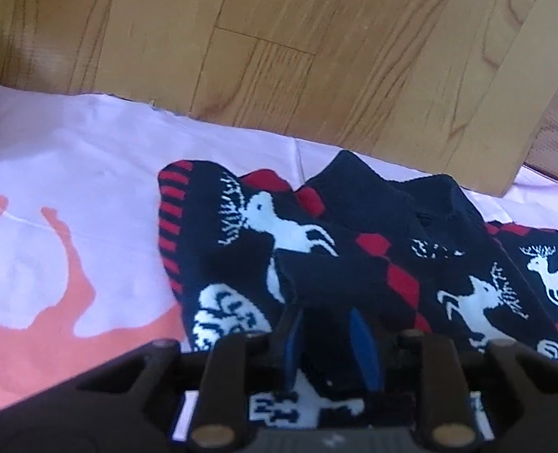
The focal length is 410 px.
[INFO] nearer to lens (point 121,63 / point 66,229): point 66,229
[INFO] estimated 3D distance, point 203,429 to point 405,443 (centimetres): 3.3
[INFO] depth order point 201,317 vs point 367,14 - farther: point 367,14
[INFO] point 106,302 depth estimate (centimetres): 16.9
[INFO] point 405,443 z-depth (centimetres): 5.6
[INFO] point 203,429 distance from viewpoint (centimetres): 6.3
